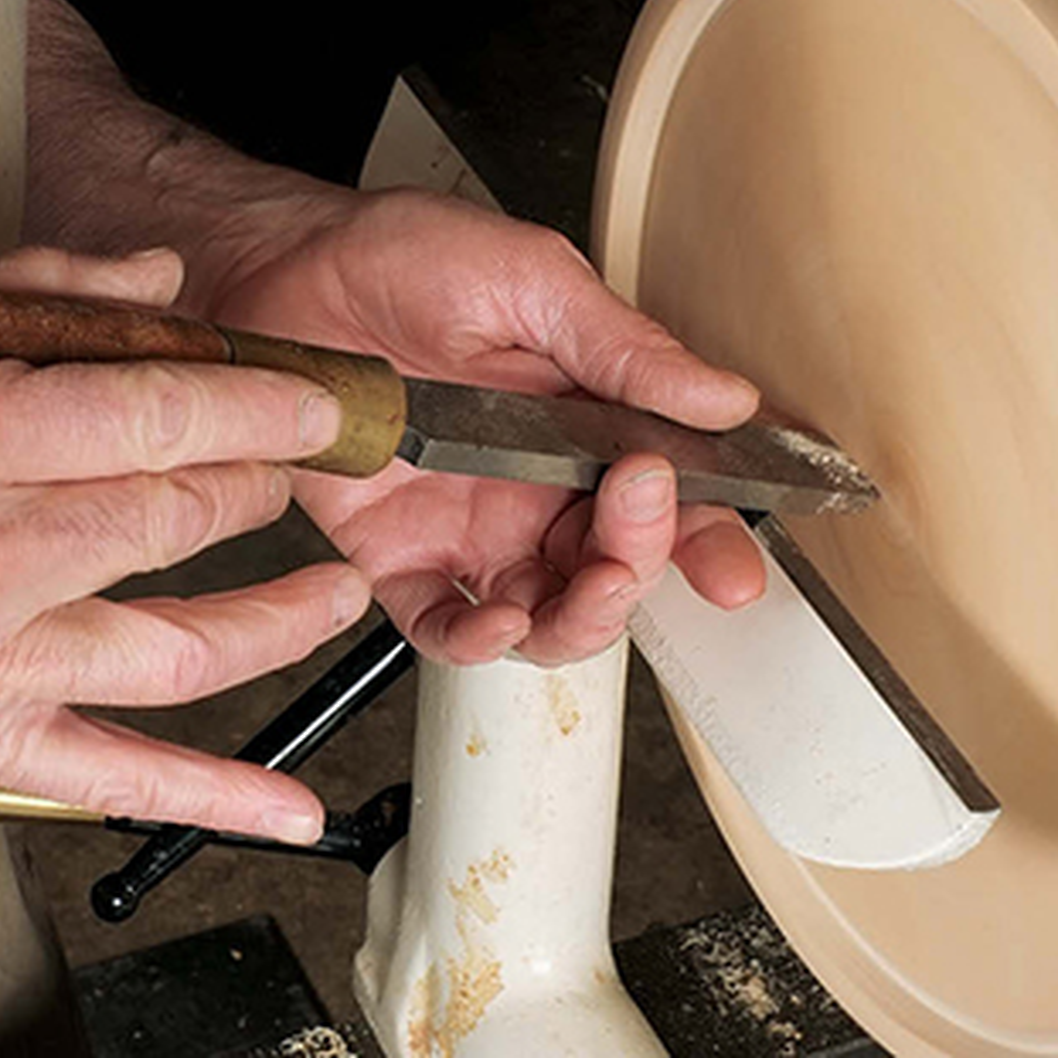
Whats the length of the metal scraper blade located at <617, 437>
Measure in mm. Somewhere around 99 mm.
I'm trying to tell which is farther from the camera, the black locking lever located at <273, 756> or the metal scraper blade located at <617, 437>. The black locking lever, I'd say.
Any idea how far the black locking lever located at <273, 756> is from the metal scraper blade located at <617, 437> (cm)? Looks like 23.1 cm.
